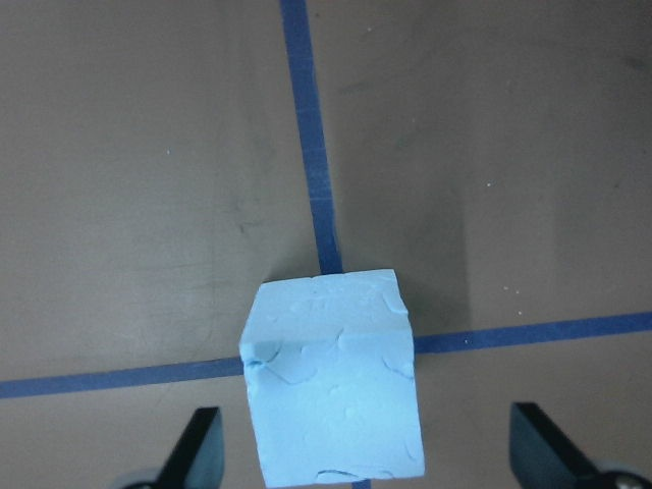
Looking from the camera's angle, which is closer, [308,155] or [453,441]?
[308,155]

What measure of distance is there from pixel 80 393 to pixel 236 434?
0.262ft

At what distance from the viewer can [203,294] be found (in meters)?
0.217

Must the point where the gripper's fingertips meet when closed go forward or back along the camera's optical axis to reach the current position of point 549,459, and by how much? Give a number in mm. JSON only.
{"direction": "back", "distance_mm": 42}

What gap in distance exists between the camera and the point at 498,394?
230mm

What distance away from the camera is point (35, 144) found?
19.7 centimetres

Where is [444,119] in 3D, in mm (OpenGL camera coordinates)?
(47, 50, -191)

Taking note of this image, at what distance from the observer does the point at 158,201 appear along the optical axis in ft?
0.669

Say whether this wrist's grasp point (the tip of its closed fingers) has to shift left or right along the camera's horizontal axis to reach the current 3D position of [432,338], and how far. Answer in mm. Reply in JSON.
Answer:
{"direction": "right", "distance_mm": 37}

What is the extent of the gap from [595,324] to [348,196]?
12.9cm

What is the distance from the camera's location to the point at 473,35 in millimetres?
181

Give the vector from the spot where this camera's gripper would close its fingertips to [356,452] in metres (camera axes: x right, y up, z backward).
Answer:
(-0.002, -0.017, -0.011)

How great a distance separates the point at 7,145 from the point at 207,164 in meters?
0.084

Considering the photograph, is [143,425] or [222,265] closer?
[222,265]

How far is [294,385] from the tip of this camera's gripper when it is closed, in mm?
25

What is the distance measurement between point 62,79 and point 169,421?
16.5cm

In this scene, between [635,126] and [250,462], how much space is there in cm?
23.7

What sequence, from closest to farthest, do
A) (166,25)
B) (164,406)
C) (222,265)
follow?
(166,25) < (222,265) < (164,406)

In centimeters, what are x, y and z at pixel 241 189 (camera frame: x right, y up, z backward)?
(-3.7, 2.3, -20.2)

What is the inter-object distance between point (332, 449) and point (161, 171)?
0.130m

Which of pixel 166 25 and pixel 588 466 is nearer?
pixel 588 466

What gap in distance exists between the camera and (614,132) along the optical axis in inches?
7.52

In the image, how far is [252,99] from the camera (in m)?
0.190

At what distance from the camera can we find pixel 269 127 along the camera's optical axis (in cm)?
19.3

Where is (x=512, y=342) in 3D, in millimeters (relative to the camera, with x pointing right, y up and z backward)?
(86, -46, -222)

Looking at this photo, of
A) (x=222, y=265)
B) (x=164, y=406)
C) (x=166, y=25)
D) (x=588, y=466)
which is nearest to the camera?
(x=588, y=466)

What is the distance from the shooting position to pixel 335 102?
19.0cm
